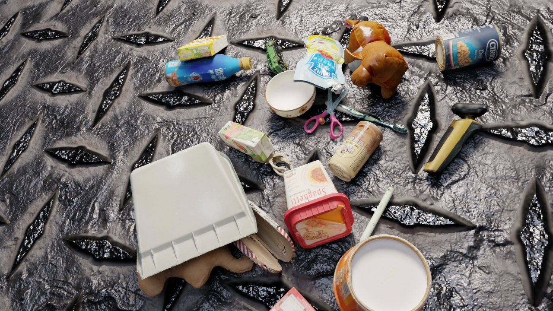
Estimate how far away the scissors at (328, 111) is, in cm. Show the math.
Edges: (343, 89), (337, 138)
Real size across the line of sight ≈ 10.6 cm
Apparent size = sqrt((343 - 337)^2 + (138 - 89)^2) = 49 px
Focal length ≈ 400 px
Depth = focal length * real size / apparent size = 400 * 10.6 / 49 = 86.5 cm
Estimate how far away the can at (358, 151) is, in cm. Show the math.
Edges: (375, 124), (336, 176)
Real size across the line of sight ≈ 12.8 cm
Apparent size = sqrt((375 - 336)^2 + (176 - 124)^2) = 65 px
Depth = focal length * real size / apparent size = 400 * 12.8 / 65 = 78.8 cm
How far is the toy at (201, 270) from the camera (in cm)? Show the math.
Edges: (139, 288), (245, 256)
Real size across the line of sight ≈ 21.0 cm
Apparent size = sqrt((245 - 139)^2 + (288 - 256)^2) = 111 px
Depth = focal length * real size / apparent size = 400 * 21.0 / 111 = 75.7 cm
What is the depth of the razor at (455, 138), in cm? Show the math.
Edges: (471, 103), (439, 173)
Real size across the line of sight ≈ 14.7 cm
Apparent size = sqrt((471 - 439)^2 + (173 - 103)^2) = 77 px
Depth = focal length * real size / apparent size = 400 * 14.7 / 77 = 76.4 cm
